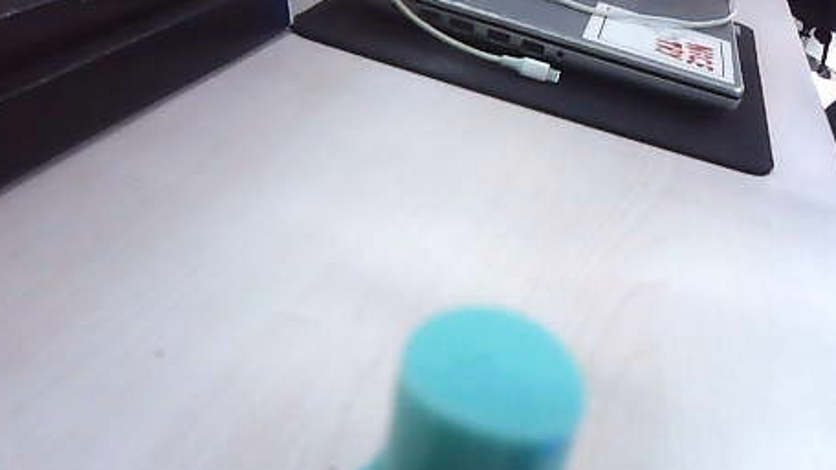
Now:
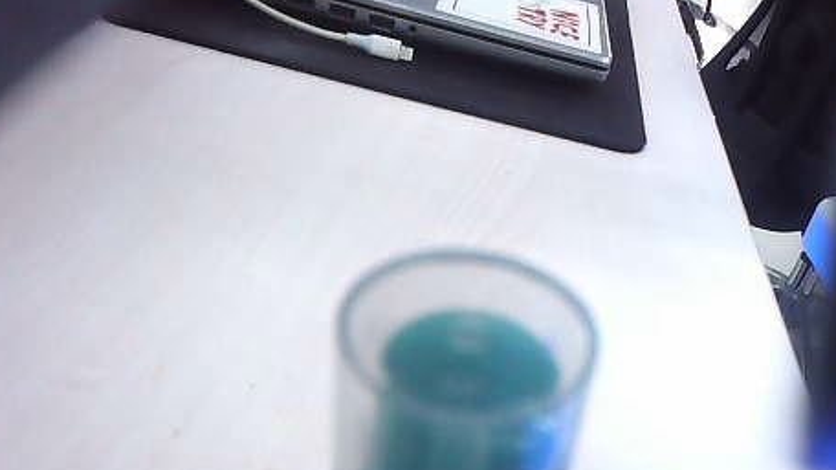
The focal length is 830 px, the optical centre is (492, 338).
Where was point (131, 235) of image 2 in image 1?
[329, 209]
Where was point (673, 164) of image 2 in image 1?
[798, 187]
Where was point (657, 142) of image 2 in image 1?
[783, 166]
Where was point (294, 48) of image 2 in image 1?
[456, 67]
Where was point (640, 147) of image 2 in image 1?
[768, 170]
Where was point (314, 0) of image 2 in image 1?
[474, 25]
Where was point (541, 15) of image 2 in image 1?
[678, 47]
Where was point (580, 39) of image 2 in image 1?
[714, 70]
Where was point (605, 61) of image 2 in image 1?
[738, 91]
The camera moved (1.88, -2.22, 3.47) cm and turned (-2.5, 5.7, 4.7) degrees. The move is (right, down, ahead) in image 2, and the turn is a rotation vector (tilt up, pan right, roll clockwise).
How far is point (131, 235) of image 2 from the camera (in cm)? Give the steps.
Match in image 1: (329, 209)
Lens distortion: small
Without the rotation = (329, 209) rotated by (2.5, -5.7, -4.7) degrees = (228, 186)
Disparity in x = 228 − 131 = 97 px
Pixels from centre = 228 − 492 = -264 px
Depth = (focal length × move right − pixels from centre × move ahead) ÷ disparity = (830 × 1.88 − (-264) × 3.47) ÷ 97 = (1560.4 − (-916.08)) ÷ 97 = 2476.48 ÷ 97 = 25.5 cm
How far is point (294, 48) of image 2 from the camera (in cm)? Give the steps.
Match in image 1: (456, 67)
Lens distortion: small
Without the rotation = (456, 67) rotated by (2.5, -5.7, -4.7) degrees = (347, 31)
Disparity in x = 347 − 294 = 53 px
Pixels from centre = 347 − 492 = -145 px
Depth = (focal length × move right − pixels from centre × move ahead) ÷ disparity = (830 × 1.88 − (-145) × 3.47) ÷ 53 = (1560.4 − (-503.15)) ÷ 53 = 2063.55 ÷ 53 = 38.9 cm
